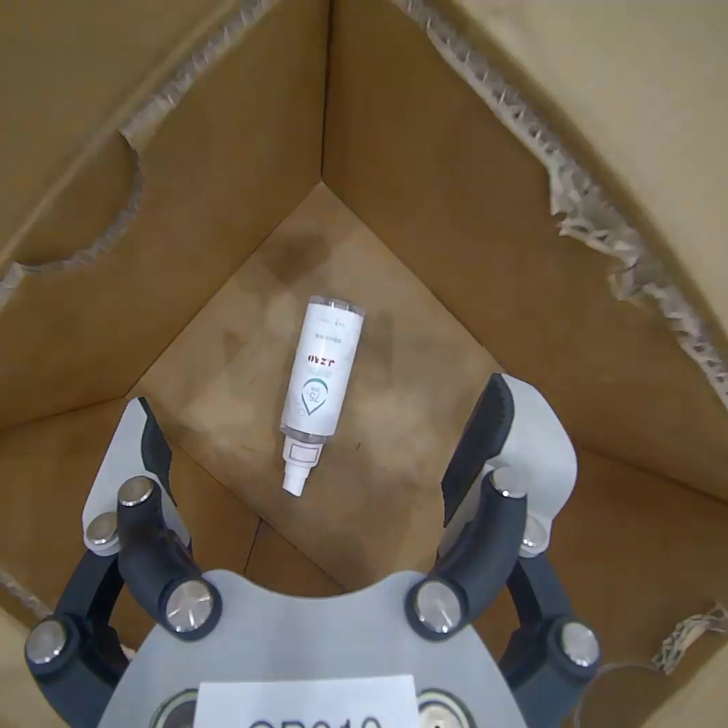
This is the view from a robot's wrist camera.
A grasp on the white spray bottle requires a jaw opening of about 3.8 cm.
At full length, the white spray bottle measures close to 13.7 cm.
